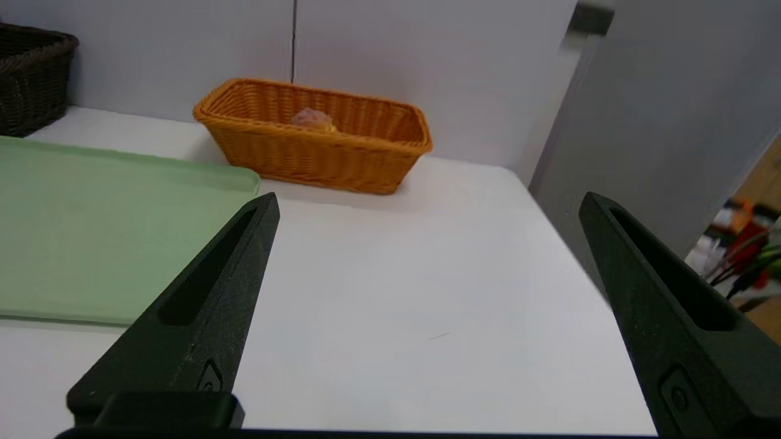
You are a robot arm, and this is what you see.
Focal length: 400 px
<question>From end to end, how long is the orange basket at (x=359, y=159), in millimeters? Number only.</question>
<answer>267</answer>
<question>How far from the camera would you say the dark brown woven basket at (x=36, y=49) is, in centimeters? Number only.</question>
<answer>48.5</answer>
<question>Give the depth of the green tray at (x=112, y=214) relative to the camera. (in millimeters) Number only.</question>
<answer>401</answer>
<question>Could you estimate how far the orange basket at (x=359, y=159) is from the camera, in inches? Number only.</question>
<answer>19.5</answer>
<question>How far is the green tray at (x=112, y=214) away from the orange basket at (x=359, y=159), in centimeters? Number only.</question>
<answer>27.1</answer>
